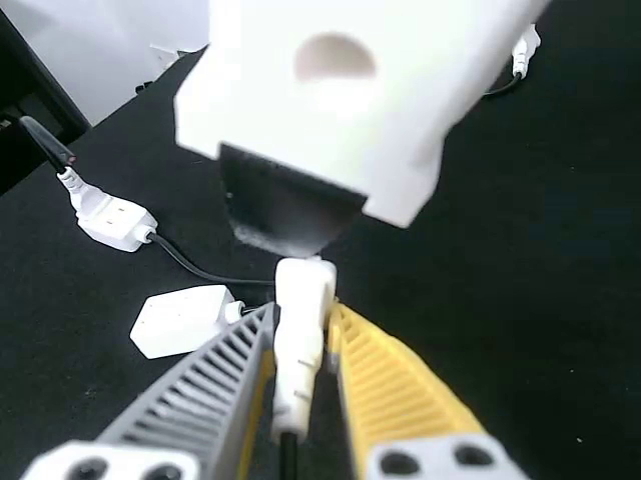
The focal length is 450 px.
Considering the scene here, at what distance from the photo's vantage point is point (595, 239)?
23.6cm

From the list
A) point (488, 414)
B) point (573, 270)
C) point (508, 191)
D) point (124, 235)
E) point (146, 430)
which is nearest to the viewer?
point (146, 430)

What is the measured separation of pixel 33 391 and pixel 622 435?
31.2 cm

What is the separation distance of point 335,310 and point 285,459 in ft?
0.132

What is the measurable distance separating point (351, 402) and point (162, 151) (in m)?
0.397

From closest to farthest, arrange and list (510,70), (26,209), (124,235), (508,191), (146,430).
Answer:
(146,430), (508,191), (124,235), (510,70), (26,209)

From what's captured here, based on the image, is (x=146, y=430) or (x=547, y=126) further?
(x=547, y=126)

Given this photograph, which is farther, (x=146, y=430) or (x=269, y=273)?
(x=269, y=273)

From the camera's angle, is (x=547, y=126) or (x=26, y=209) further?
(x=26, y=209)

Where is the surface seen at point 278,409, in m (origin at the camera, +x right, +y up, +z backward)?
(-0.007, -0.039, -0.101)

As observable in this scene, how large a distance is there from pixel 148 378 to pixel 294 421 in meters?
0.190

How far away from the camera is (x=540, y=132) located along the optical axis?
0.301 metres

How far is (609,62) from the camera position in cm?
32.9

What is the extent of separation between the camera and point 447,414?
3.25 inches

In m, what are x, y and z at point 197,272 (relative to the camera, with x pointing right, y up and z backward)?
(-0.075, -0.025, -0.306)

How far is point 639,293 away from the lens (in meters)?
0.210

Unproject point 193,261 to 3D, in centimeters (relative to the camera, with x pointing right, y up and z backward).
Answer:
(-8.1, -1.8, -31.8)

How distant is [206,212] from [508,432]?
0.823 feet

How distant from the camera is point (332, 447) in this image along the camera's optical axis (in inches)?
8.04

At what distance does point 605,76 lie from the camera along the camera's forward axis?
1.049ft

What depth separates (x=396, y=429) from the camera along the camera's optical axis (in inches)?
3.24

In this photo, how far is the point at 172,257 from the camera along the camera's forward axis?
322 mm

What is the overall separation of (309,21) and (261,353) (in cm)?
7.2
